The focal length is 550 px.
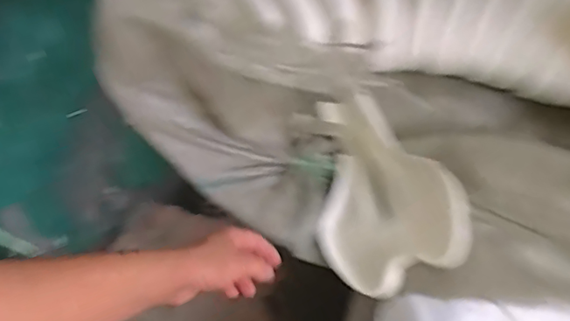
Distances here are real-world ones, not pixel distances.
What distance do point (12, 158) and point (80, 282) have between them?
1.131 meters

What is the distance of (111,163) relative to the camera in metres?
1.395

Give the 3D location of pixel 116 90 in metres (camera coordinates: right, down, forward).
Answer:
(-0.169, -0.070, 0.557)

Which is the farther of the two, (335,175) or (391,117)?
(391,117)

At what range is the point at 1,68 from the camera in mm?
1472

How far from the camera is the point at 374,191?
1.972 ft

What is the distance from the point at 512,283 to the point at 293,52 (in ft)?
1.039

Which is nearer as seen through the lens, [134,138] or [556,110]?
[556,110]

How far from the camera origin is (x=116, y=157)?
4.582 feet

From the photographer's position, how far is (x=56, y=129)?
1.432 meters

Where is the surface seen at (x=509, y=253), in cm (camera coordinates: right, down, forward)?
(22.8, 9.4, 56.3)

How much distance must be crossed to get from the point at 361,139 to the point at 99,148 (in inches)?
37.98

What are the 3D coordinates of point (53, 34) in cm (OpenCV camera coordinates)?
(-61.8, -33.6, 147.6)

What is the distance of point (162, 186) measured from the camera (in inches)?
52.81

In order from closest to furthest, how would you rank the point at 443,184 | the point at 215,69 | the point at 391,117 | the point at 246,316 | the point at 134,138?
the point at 215,69 < the point at 443,184 < the point at 391,117 < the point at 246,316 < the point at 134,138

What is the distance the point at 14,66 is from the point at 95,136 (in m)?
0.311

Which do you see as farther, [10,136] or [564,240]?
[10,136]

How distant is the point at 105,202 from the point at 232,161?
841 millimetres

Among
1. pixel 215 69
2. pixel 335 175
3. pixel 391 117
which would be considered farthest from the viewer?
pixel 391 117

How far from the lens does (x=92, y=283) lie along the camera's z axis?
1.420 ft

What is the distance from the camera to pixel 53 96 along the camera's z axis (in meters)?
1.431

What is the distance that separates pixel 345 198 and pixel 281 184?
0.076 meters

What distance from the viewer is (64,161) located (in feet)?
4.625
